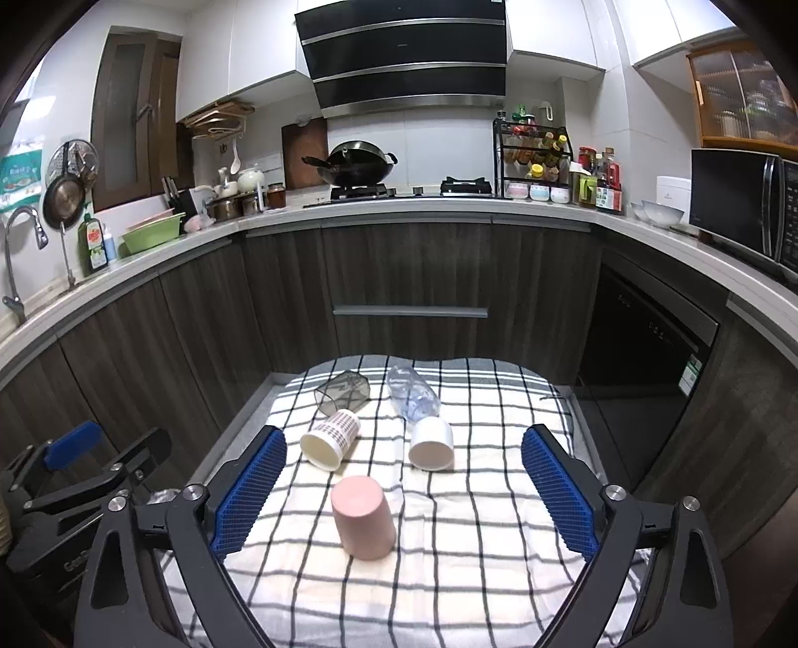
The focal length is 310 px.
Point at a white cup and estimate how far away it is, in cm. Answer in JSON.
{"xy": [432, 442], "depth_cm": 41.9}
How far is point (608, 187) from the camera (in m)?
0.804
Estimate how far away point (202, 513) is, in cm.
6.1
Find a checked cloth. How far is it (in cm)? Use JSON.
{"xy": [489, 524], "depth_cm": 35.1}
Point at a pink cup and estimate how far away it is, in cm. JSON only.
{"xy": [363, 519], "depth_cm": 27.7}
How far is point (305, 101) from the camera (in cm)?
121.1
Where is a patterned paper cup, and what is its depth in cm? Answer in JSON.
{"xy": [330, 439], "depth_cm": 43.1}
